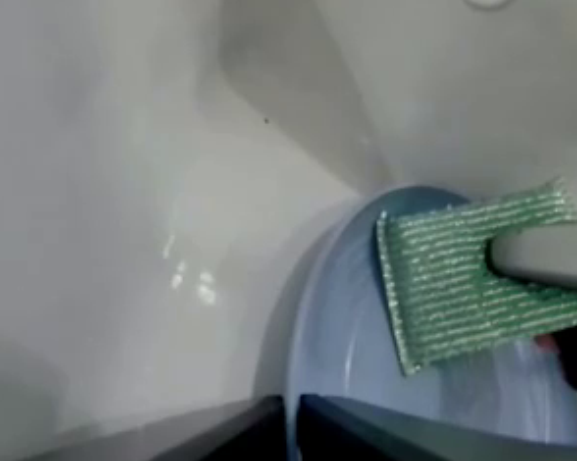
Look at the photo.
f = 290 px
Let me know the depth of pixel [63, 424].
[a] 6.2 centimeters [b] 4.0 centimeters [c] 2.6 centimeters [d] 1.6 centimeters
=> [a]
Which lies at the greater depth: pixel [138, 381] or pixel [395, 358]?
[a] pixel [138, 381] [b] pixel [395, 358]
=> [b]
Work out whether pixel [224, 342] or pixel [316, 234] is the more distant one.
[a] pixel [316, 234] [b] pixel [224, 342]
=> [a]
